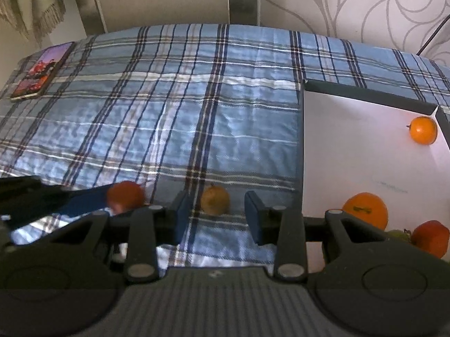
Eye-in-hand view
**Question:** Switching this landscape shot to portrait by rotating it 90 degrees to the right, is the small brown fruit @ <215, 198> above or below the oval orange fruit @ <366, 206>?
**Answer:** Above

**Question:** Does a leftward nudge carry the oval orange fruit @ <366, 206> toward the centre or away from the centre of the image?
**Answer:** Toward the centre

